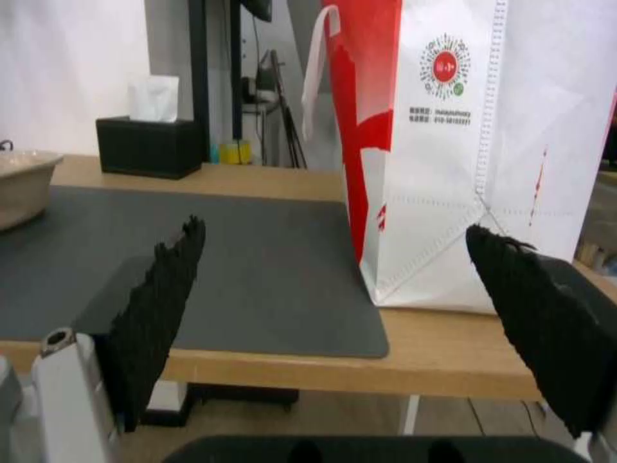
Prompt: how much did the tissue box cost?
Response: I can't tell the tissue box's price from a photo.

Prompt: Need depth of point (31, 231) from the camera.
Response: 474 mm

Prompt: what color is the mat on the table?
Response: Dark gray

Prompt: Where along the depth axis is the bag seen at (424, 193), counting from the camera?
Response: 324 mm

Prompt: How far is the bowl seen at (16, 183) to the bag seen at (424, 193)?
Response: 562 mm

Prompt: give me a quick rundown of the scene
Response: A wooden table with a dark mat on it is in front of the gripper, with a large printed bag standing on the right. A tissue box sits toward the back left, and part of a bowl shows at the left edge. Behind the table there are dark posts and what looks like a tripod.

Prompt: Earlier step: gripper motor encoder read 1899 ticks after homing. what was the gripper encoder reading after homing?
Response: It read 1899 ticks after homing.

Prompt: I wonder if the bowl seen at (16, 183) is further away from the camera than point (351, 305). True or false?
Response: true

